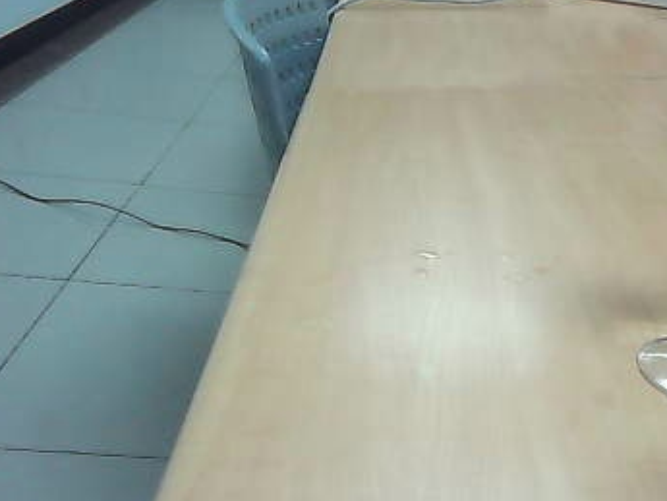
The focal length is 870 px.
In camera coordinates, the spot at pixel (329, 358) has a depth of 1.4 feet.
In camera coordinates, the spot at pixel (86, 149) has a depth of 9.3 feet.
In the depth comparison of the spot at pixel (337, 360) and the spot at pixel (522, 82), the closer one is the spot at pixel (337, 360).
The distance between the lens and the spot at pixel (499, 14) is 4.5 feet.
